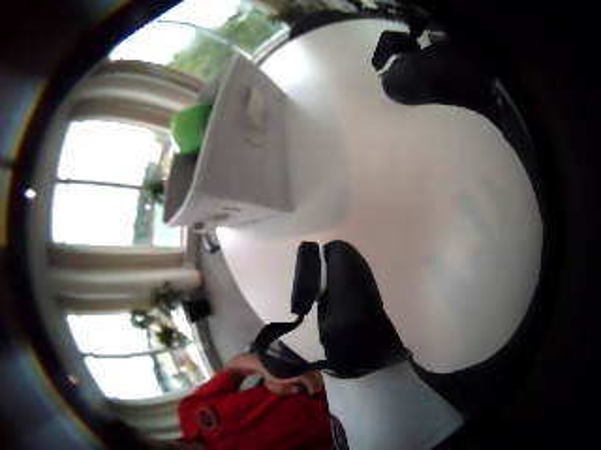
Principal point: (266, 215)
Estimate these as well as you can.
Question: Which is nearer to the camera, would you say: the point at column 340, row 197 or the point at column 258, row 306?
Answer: point at column 340, row 197

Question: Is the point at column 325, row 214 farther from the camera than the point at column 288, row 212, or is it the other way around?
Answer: point at column 288, row 212

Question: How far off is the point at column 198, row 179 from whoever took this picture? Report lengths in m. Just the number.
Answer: 0.121

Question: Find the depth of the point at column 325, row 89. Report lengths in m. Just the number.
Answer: 0.198

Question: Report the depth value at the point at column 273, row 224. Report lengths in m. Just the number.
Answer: 0.248

